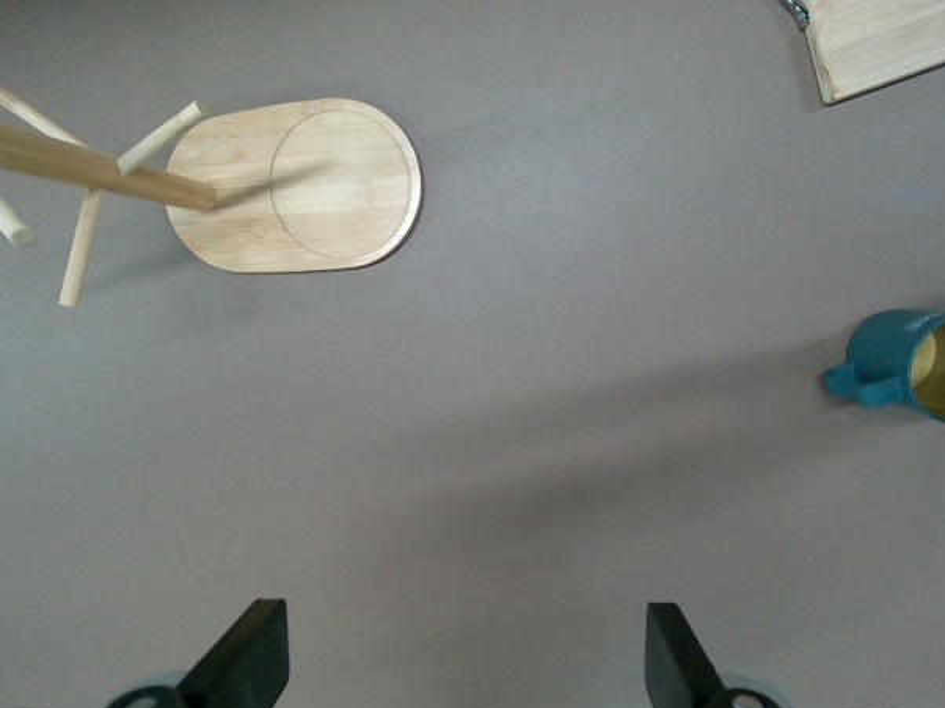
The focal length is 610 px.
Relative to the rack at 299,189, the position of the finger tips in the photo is lower.
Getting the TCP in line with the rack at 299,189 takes 16.5 cm to the left and 19.4 cm up.
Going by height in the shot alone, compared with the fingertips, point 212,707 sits lower.
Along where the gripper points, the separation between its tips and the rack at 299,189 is 36.1 cm.
